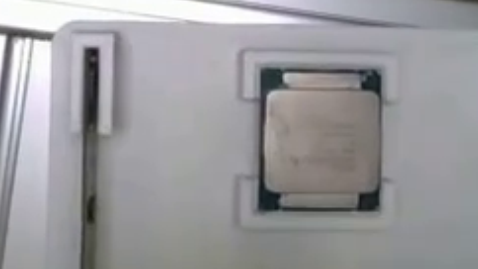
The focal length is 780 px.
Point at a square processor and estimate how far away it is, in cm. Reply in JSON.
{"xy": [318, 111], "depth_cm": 28.1}
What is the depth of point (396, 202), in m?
0.29
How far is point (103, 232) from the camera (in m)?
0.29
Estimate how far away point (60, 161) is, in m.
0.29
